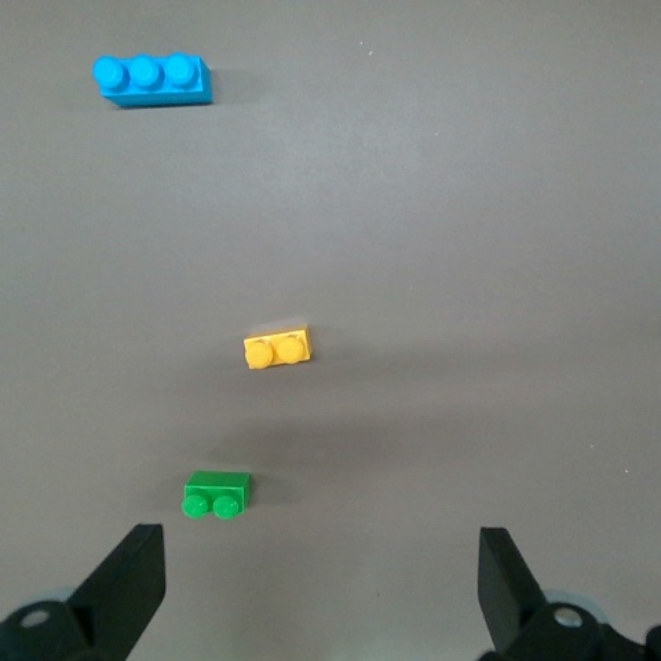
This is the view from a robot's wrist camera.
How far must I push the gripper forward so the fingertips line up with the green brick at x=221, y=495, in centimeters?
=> about 38.4 centimeters
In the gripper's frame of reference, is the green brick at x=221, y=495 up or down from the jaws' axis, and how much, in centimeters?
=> 13.9 centimeters down
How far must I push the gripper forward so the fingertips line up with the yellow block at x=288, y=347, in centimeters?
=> about 36.9 centimeters
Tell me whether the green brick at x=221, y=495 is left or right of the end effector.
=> left
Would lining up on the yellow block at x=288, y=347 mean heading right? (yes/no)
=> no
